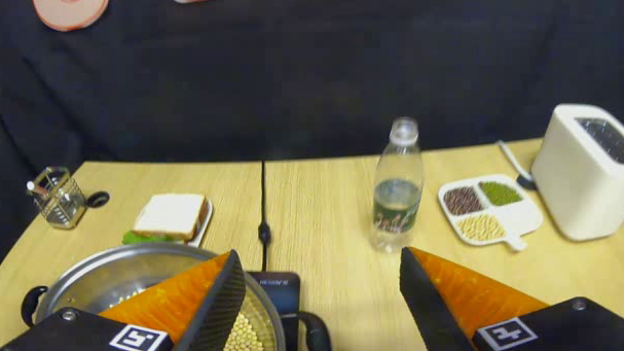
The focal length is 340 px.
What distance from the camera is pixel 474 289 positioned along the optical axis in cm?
10.8

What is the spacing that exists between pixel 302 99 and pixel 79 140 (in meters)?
0.655

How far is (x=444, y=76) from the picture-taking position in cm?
63.3

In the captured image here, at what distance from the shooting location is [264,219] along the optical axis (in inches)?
20.95

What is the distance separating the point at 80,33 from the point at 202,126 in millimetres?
385

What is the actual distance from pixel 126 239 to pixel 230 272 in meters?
0.424

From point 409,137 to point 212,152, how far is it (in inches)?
20.45

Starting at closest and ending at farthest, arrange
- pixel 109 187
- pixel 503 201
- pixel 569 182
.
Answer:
1. pixel 569 182
2. pixel 503 201
3. pixel 109 187

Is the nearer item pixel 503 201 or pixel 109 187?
pixel 503 201

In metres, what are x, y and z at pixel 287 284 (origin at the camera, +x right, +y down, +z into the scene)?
(-0.028, 0.148, 0.369)

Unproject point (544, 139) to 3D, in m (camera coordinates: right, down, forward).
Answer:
(0.421, -0.051, 0.485)

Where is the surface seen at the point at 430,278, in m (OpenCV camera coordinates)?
(0.047, 0.049, 0.122)

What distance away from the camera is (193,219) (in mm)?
473

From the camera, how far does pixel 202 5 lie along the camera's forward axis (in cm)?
51.2

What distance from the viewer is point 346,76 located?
24.69 inches

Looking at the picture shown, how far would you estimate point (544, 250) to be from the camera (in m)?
0.407

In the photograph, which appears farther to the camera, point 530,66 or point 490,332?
point 530,66

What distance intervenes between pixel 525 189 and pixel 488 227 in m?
0.160

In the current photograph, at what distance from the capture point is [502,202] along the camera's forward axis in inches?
19.45

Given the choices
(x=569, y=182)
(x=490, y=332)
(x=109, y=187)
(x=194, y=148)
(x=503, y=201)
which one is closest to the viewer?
(x=490, y=332)

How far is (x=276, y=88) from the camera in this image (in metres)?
0.637

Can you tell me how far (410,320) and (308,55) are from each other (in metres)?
0.541
